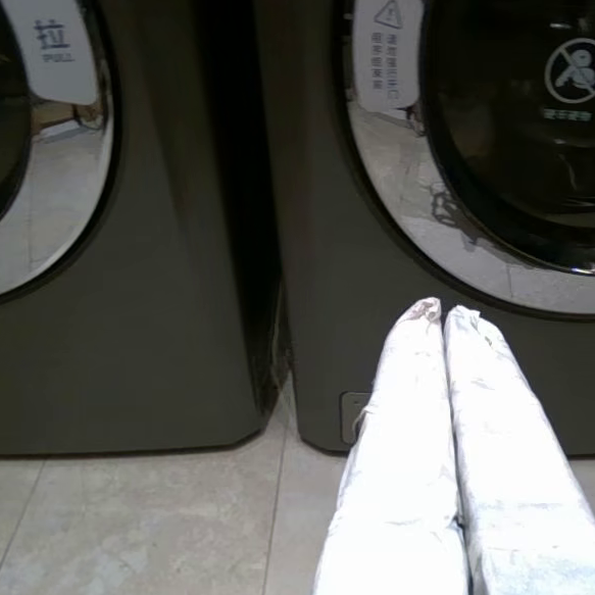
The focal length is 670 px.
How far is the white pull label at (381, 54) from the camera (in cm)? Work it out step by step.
Real size ≈ 5.0 cm
Edges: (353, 54), (417, 54)
Apparent size = 417 - 353 = 64 px
Depth = focal length × real size / apparent size = 670 × 5.0 / 64 = 52.3 cm
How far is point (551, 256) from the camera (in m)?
0.68
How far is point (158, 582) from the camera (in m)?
0.82
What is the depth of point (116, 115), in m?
0.57
